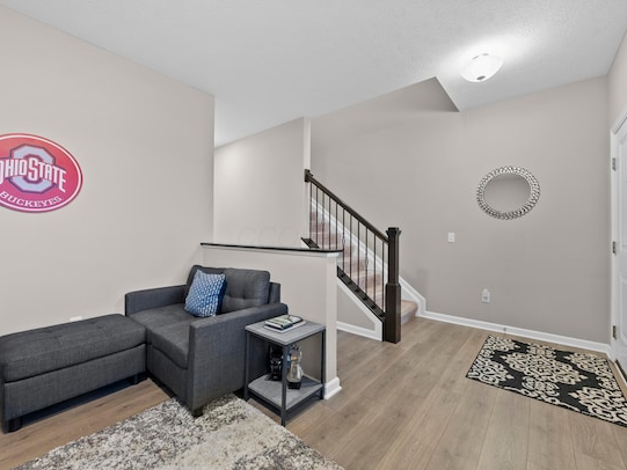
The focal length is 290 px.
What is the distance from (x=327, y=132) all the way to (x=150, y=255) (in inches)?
143

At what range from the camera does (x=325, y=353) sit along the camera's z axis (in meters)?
2.02

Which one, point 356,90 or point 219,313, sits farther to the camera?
point 356,90

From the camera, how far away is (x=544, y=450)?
5.23ft

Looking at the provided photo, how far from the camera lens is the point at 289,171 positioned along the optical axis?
4.21m

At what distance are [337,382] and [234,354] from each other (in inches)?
31.4

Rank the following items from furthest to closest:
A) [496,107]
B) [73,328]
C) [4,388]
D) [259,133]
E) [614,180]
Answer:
[259,133] → [496,107] → [614,180] → [73,328] → [4,388]

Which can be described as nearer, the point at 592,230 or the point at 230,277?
the point at 230,277

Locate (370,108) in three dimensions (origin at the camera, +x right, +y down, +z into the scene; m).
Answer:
(0.89, -2.01, 4.66)

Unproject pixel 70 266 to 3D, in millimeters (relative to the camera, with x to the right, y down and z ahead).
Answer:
(-1994, 261, 2375)

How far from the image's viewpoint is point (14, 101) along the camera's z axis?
2124mm

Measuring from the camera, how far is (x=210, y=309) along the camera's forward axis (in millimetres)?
2416

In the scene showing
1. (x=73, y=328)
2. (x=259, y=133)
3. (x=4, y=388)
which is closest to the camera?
(x=4, y=388)

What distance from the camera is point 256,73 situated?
9.81 feet

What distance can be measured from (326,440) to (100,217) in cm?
251

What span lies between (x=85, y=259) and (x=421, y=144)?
4.09m

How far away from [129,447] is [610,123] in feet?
15.0

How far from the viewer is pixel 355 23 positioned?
7.42ft

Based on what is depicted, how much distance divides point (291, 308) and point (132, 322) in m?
1.27

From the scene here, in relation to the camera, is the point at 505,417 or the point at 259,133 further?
the point at 259,133

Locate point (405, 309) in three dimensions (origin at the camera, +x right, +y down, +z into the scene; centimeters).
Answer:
(117, 96, 377)

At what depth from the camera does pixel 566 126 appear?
3107 millimetres

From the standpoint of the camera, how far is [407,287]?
415cm
